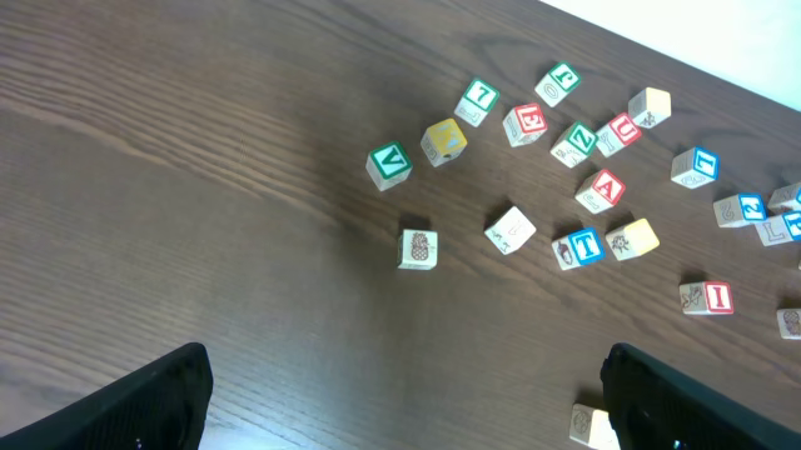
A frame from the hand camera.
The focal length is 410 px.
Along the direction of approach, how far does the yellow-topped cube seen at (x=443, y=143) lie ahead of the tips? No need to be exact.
31 cm.
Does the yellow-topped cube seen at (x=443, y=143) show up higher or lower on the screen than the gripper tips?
Higher.
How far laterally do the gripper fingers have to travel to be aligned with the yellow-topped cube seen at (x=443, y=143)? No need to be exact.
Right by 4 cm.
